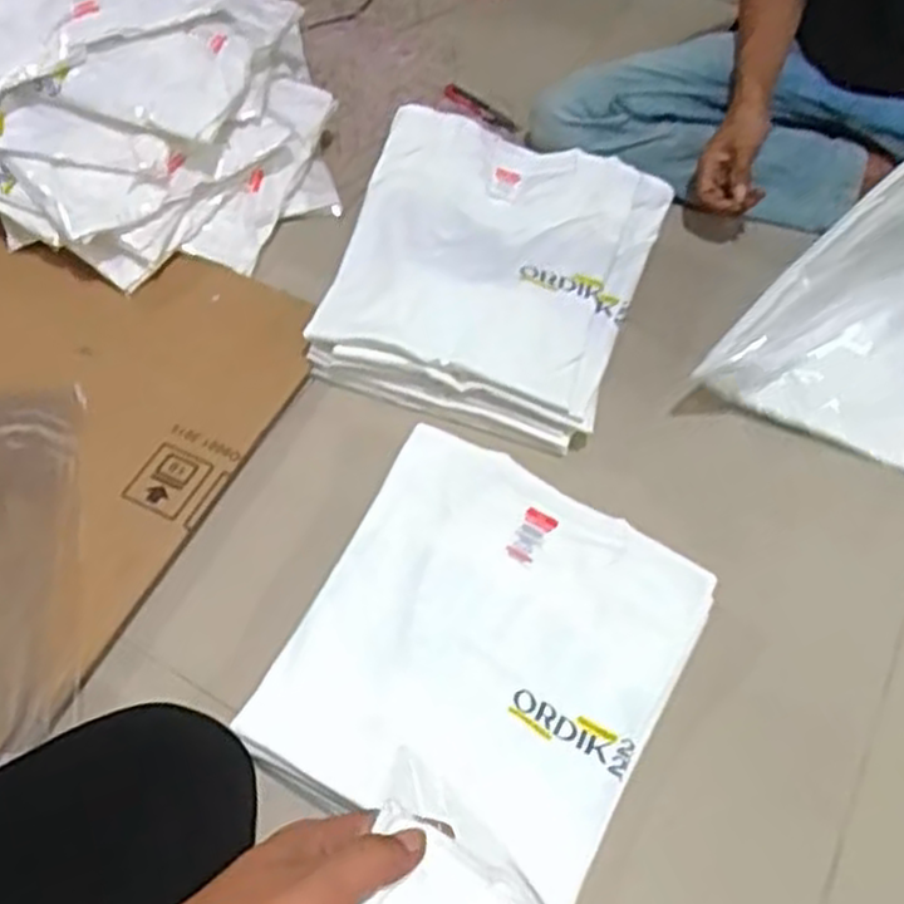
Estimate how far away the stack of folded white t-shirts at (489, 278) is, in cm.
102.4
